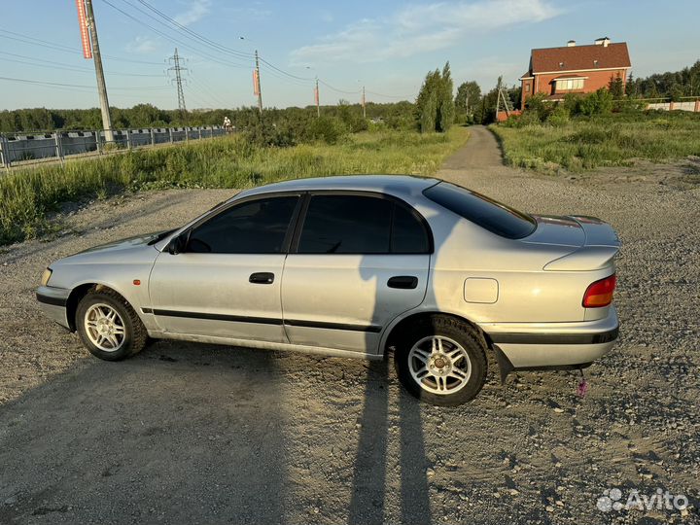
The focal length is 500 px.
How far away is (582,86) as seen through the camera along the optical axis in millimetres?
73062

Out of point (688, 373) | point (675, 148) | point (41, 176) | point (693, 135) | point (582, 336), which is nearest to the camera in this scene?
point (582, 336)

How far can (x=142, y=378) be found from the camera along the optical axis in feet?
13.4

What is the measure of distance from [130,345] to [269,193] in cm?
179

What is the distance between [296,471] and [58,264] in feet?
10.0

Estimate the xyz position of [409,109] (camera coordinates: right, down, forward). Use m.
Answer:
(7.79, -19.96, 65.44)

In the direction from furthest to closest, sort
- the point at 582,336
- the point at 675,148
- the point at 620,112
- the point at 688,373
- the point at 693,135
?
1. the point at 620,112
2. the point at 693,135
3. the point at 675,148
4. the point at 688,373
5. the point at 582,336

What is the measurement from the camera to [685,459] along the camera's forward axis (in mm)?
2920

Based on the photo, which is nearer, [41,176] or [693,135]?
[41,176]

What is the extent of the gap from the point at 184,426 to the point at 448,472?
1.78 m

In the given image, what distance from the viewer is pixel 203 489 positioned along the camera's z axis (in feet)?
9.20

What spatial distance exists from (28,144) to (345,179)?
73.4 ft

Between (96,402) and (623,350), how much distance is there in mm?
4293

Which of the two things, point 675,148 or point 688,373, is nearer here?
point 688,373

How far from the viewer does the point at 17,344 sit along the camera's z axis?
15.8ft

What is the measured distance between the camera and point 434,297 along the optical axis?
3328mm

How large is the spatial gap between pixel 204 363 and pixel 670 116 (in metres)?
59.5

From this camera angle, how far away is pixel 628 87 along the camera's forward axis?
2817 inches

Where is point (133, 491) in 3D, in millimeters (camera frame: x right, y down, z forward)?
(-1209, 1279, 2805)

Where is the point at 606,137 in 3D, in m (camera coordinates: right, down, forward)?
(13.91, -6.79, 27.27)

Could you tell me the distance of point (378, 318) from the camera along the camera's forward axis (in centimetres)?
351

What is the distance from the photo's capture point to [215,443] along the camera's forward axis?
3.22 metres
